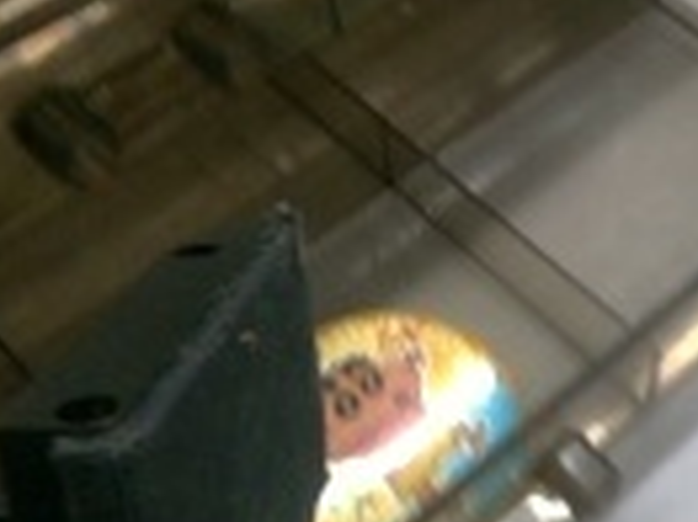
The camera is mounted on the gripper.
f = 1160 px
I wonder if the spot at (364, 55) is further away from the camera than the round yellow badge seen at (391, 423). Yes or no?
Yes.
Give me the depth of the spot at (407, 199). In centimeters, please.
21.9 cm.
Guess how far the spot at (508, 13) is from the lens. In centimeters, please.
24.4 cm.
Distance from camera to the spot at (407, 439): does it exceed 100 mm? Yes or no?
Yes.
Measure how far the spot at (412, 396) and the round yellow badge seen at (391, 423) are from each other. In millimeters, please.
6 mm.
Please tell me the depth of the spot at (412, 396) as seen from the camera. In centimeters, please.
19.3 cm.
